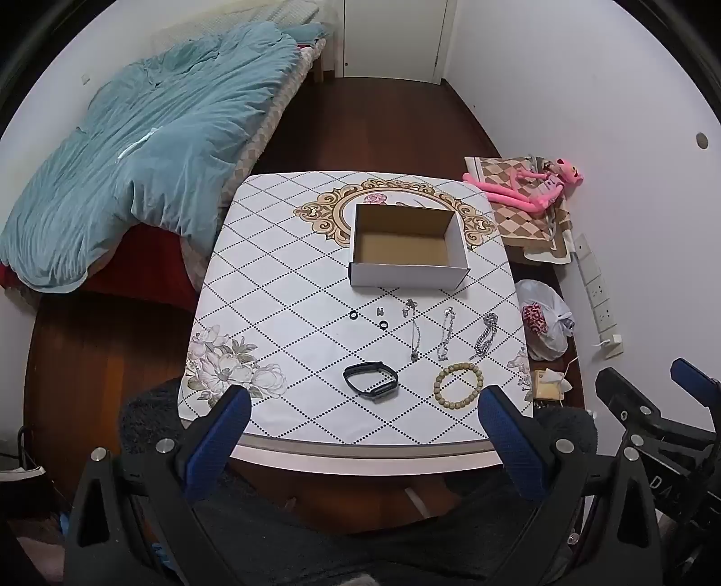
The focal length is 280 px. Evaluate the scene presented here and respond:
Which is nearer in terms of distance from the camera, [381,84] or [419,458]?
[419,458]

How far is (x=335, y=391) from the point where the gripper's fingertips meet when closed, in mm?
269

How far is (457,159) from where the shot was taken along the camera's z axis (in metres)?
1.321

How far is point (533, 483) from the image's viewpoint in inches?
2.38

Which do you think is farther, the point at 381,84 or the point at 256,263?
the point at 381,84

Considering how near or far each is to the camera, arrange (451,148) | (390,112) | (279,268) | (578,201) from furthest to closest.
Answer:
(390,112) > (451,148) > (578,201) > (279,268)

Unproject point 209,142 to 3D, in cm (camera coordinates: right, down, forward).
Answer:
(-32.0, -34.3, 43.9)

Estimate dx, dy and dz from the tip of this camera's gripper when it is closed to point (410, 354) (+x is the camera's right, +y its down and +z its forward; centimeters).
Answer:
(7.3, 3.8, 27.8)

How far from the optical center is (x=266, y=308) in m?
0.430

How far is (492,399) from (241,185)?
64.2cm

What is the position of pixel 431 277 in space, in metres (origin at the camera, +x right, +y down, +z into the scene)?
(0.107, -0.045, 0.417)

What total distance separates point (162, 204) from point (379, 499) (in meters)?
0.920

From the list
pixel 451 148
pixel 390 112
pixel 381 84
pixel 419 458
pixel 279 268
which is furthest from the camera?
pixel 381 84

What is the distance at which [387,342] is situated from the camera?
415 millimetres

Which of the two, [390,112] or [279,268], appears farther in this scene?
[390,112]

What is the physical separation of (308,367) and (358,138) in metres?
1.410

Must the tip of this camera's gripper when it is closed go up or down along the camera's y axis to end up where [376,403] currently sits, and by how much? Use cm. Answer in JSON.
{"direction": "down", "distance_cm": 10.3}

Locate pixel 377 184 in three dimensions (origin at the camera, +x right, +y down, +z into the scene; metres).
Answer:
(0.033, -0.263, 0.557)

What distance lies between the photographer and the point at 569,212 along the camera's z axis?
792 millimetres

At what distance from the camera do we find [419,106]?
5.215ft

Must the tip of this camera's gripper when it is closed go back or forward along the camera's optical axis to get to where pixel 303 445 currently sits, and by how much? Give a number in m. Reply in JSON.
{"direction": "forward", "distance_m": 0.217}

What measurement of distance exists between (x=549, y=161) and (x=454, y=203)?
73.0 centimetres

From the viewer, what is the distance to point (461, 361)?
16.01 inches

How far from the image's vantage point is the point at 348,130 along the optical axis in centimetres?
138.4

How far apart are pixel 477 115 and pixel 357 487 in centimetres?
210.3

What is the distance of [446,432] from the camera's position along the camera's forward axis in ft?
1.183

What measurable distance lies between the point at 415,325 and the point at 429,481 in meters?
0.582
